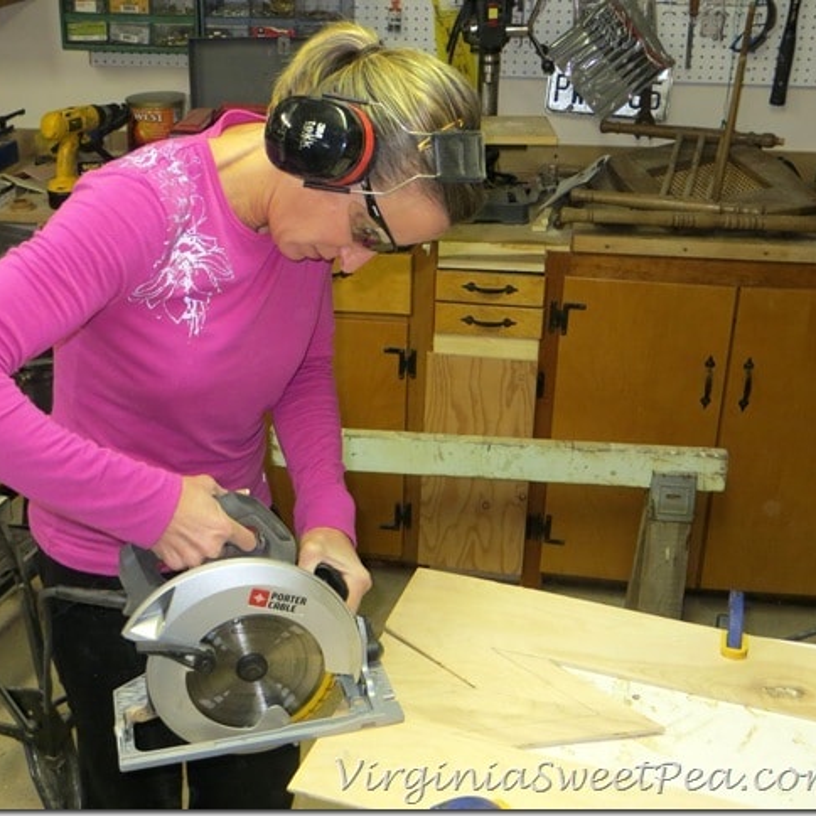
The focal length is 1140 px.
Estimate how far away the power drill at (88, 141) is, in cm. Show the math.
Edge pixels: (58, 109), (57, 208)
Physical span ≈ 23.4 cm
Apparent span = √((58 - 57)² + (208 - 109)²) = 99 px
Depth = focal length · physical span / apparent span = 1140 · 23.4 / 99 = 269.5 cm
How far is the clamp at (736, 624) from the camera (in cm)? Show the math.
Edge pixels: (735, 590), (735, 659)
Physical span ≈ 7.7 cm
Apparent span = 659 - 590 = 69 px
Depth = focal length · physical span / apparent span = 1140 · 7.7 / 69 = 127.2 cm
